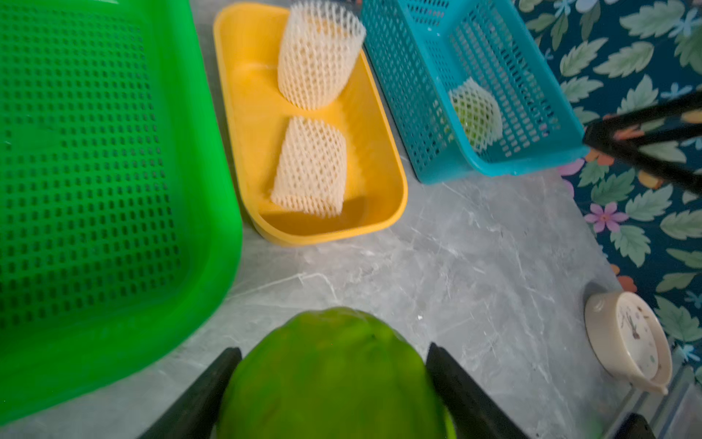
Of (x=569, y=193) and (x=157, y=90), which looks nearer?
(x=157, y=90)

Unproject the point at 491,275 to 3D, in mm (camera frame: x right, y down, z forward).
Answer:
(219, 74, 353)

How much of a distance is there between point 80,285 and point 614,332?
0.65 meters

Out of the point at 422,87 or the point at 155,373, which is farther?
the point at 422,87

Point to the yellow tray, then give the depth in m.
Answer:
(251, 113), 0.285 m

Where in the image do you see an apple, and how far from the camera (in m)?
(333, 388), 0.063 m

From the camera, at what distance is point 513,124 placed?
1.350ft

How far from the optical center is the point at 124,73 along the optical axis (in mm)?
247

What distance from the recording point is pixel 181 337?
0.13m

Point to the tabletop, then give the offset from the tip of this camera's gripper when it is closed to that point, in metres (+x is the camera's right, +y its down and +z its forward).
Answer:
(455, 266), offset (0.158, 0.008, 0.238)

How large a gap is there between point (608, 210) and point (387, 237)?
0.55 m

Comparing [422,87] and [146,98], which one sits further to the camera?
[422,87]

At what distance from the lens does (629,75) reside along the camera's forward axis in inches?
17.60

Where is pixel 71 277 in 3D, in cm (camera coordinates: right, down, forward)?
(-20.4, 4.0, 18.7)

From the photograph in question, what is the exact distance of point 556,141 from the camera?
369mm

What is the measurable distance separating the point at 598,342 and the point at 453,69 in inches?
19.36

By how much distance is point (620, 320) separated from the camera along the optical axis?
371 millimetres

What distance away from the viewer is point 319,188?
0.828ft

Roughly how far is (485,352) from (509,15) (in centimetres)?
48.3

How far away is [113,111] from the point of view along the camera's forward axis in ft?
0.76
